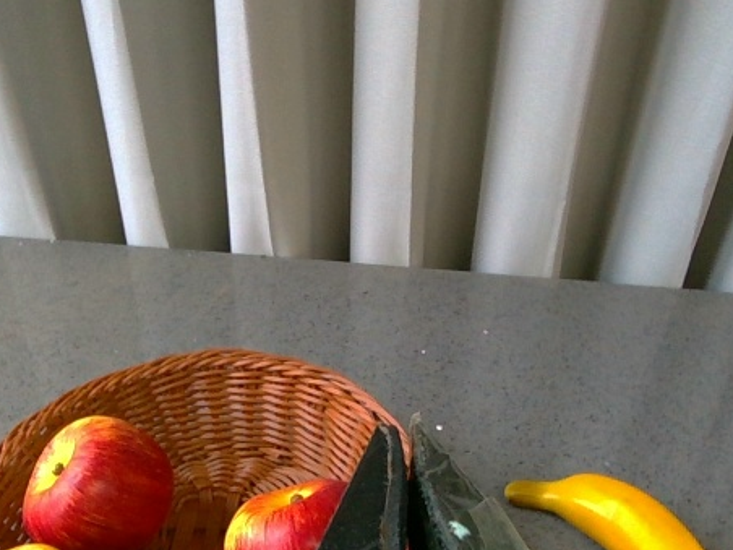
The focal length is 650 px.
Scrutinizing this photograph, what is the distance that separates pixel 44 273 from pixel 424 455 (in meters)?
0.66

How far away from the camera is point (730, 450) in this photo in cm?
46.2

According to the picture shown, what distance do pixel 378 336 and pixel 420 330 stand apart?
0.04 m

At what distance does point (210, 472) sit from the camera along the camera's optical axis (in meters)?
0.40

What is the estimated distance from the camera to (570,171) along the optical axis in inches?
24.22

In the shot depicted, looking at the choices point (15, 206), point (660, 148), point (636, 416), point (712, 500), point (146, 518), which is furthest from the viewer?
point (15, 206)

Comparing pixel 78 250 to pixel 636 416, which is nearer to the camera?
pixel 636 416

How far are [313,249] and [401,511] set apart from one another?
0.63 metres

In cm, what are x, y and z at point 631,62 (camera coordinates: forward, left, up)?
(59.4, -23.6, 18.9)

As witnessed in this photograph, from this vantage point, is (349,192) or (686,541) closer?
(686,541)

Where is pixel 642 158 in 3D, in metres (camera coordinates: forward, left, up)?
(0.625, -0.260, 0.110)

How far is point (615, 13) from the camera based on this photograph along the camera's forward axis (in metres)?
0.56

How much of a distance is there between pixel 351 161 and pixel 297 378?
32.8cm

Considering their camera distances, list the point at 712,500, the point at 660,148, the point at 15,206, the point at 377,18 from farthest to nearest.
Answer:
1. the point at 15,206
2. the point at 660,148
3. the point at 377,18
4. the point at 712,500

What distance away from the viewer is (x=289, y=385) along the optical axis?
407mm

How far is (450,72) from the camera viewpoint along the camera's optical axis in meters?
0.60

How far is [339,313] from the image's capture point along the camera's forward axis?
60.2 centimetres

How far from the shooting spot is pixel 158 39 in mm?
594

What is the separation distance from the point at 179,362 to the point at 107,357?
15.4 centimetres

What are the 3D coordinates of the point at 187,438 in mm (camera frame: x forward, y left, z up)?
(415, 118, -108)

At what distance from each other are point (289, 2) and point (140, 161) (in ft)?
0.70

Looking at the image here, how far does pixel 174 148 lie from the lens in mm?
652

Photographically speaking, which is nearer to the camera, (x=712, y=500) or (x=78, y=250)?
(x=712, y=500)
